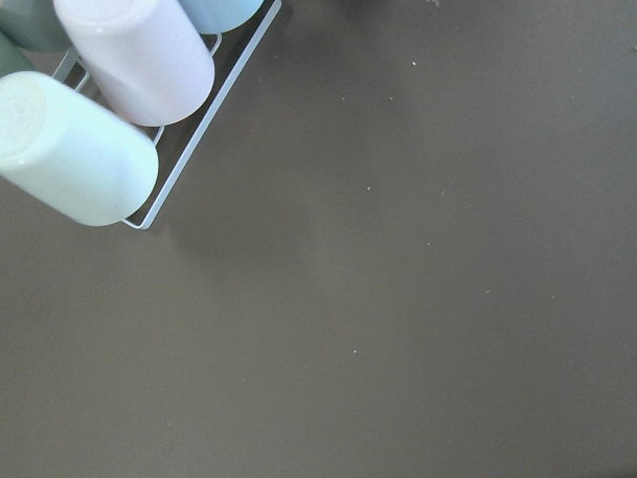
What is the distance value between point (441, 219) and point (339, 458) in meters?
0.210

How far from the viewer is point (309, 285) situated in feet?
1.303

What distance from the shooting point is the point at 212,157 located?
0.406m

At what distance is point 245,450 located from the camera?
393mm

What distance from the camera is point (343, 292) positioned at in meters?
0.396

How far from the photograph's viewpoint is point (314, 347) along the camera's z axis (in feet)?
1.295

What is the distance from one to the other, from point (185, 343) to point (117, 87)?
0.688 feet

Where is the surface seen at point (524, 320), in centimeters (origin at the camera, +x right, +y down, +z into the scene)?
(16.4, 6.5, 38.8)

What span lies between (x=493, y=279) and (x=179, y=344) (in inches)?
10.25

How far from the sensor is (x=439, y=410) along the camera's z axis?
38.8 cm

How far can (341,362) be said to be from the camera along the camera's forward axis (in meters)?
0.393

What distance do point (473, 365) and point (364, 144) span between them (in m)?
0.198

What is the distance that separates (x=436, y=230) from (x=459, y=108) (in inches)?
4.02

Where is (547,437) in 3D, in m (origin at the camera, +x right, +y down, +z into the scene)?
(0.181, 0.157, 0.383)

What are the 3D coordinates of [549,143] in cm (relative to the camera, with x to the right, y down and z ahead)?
(18.7, -7.7, 39.3)

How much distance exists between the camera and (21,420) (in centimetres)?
40.2

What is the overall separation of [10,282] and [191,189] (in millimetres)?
172

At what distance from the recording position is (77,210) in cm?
29.7
